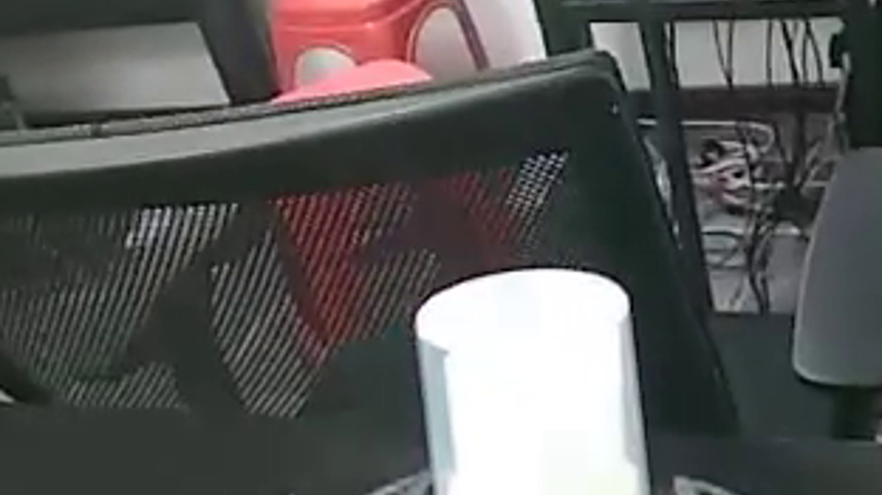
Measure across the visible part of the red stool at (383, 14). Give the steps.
Real size ≈ 32.6 cm
Edge pixels: (271, 28), (465, 5)
Size in the image = √((465 - 271)² + (28 - 5)²) = 195 px
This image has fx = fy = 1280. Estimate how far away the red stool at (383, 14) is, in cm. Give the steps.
Distance = focal length · real size / size in the image = 1280 · 32.6 / 195 = 214.0 cm
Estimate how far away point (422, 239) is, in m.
0.509
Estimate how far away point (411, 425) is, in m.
0.597
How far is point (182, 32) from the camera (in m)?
2.300
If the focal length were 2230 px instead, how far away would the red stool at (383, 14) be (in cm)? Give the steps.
Distance = focal length · real size / size in the image = 2230 · 32.6 / 195 = 372.8 cm
